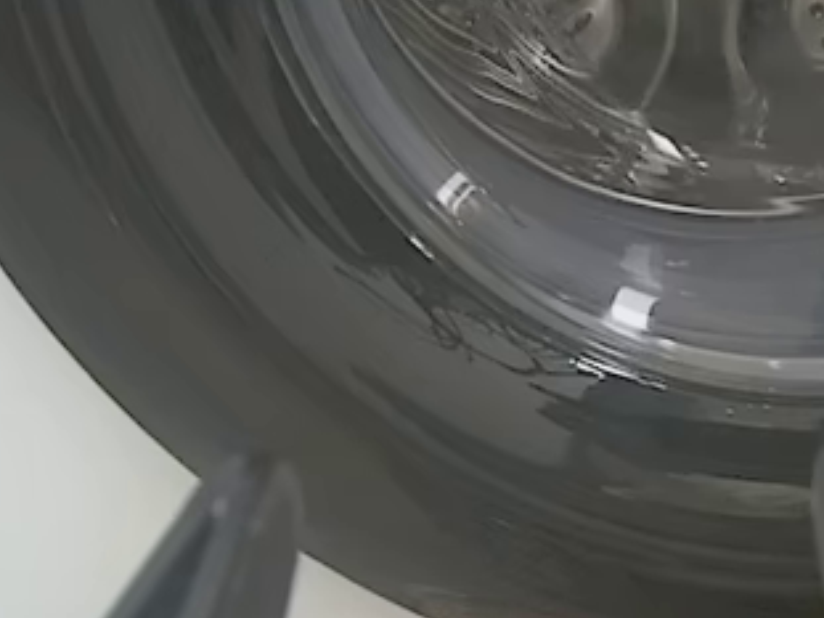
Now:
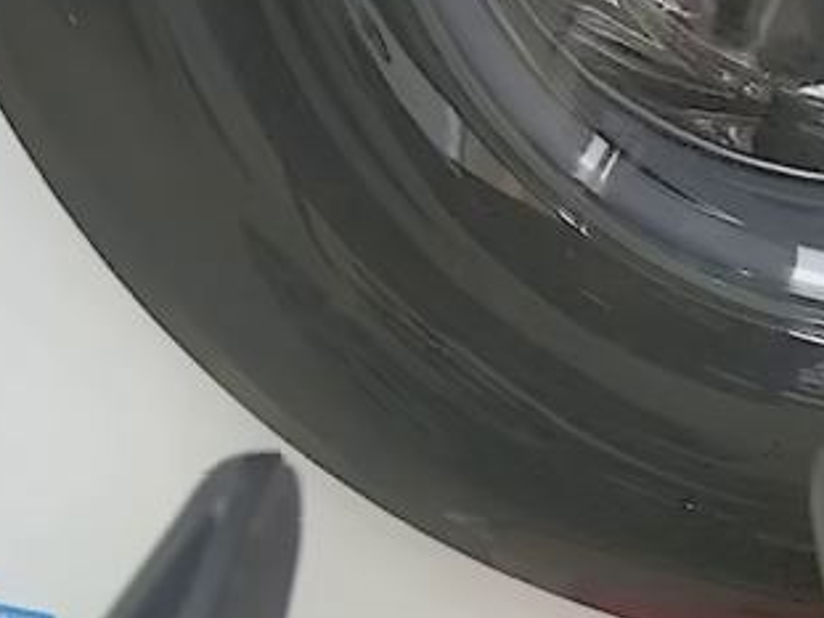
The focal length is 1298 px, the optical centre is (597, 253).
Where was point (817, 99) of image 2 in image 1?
[702, 145]
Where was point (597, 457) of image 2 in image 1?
[502, 467]
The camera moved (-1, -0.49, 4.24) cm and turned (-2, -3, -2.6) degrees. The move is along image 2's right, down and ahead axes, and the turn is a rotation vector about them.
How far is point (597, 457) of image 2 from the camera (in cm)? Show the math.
In image 1: (502, 467)
Lens distortion: small
With the camera's turn undone = (502, 467) rotated by (2, 3, 2.6) degrees = (562, 417)
Shift in y = 417 − 457 = -40 px
Pixels from centre = 417 − 253 = 164 px
Depth = (focal length × move down − pixels from centre × move ahead) ÷ shift = (1298 × (-0.49) − 164 × 4.24) ÷ (-40) = (-636.02 − 695.36) ÷ (-40) = -1331.38 ÷ (-40) = 33.3 cm
